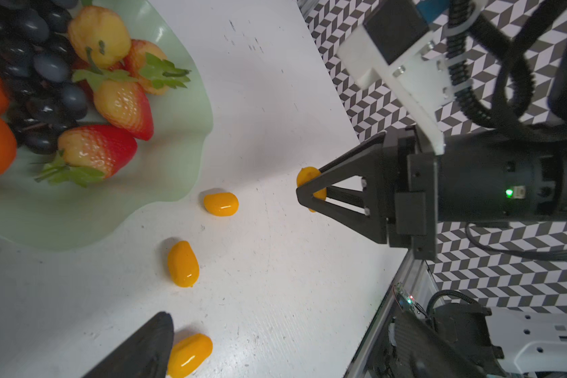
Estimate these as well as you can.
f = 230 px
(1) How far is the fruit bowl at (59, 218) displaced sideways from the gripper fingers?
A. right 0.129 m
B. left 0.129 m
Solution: B.
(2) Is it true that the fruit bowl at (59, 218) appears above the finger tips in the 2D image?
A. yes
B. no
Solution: A.
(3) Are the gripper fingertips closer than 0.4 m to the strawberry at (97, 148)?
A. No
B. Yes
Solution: B.
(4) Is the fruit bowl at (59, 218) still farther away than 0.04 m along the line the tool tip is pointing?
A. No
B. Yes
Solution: B.
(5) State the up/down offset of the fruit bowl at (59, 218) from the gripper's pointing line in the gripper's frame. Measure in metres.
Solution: up 0.010 m
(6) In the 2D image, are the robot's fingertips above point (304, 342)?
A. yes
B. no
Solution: A.
